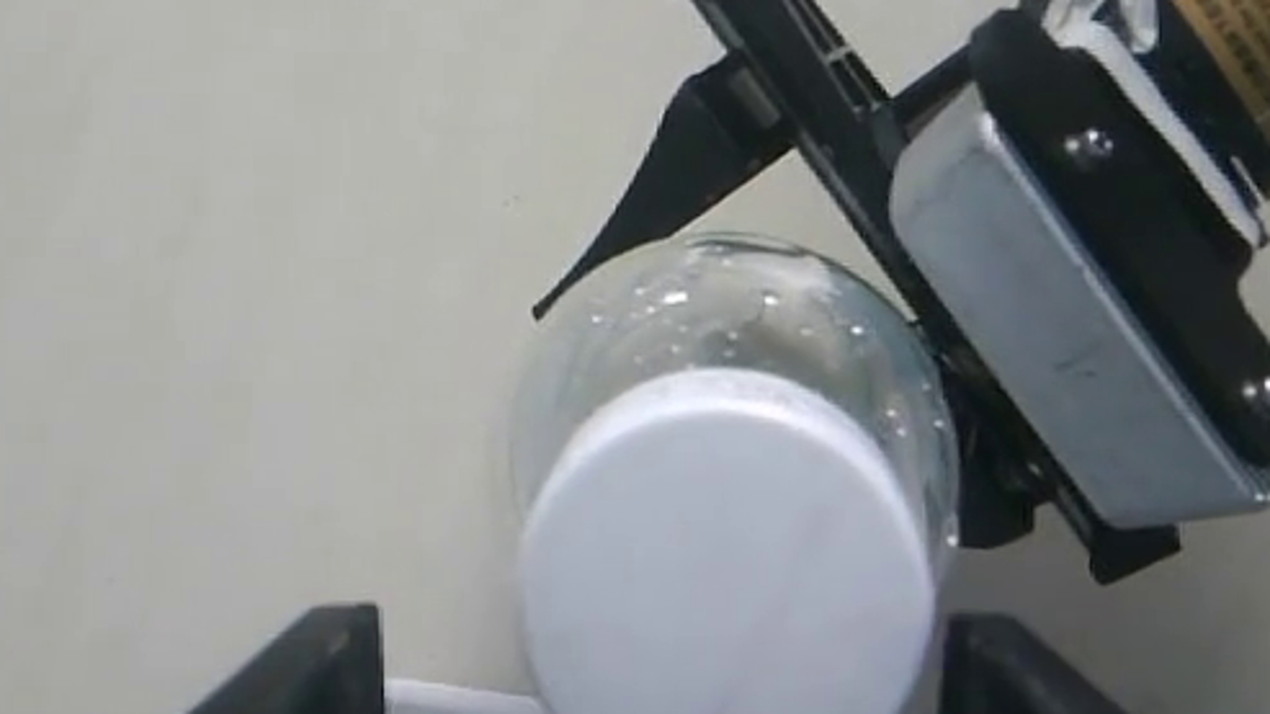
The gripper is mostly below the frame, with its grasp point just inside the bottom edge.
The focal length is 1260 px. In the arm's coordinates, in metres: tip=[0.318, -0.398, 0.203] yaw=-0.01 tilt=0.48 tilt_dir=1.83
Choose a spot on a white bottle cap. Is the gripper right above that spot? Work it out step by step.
White bottle cap: pixel (722, 586)
Where the gripper would land: (684, 695)
Offset right in the image ≈ 0.004 m
Offset up in the image ≈ 0.010 m
Image right, in the arm's axes = (cos(yaw), sin(yaw)) = (cos(-0.01), sin(-0.01)) = (1.000, -0.010)
Image up, in the arm's axes = (-sin(yaw), cos(yaw)) = (0.010, 1.000)
Move = offset right × image right + offset up × image up = 0.004 × (1.000, -0.010) + 0.010 × (0.010, 1.000) = (0.004, 0.010) m
Target = tip + move = (0.318, -0.398) + (0.004, 0.010) = (0.322, -0.388) m
Length of the move = √(0.004² + 0.010²) = 0.011 m
Lined up (within 0.02 m)? 0.011 < 0.02, so yes
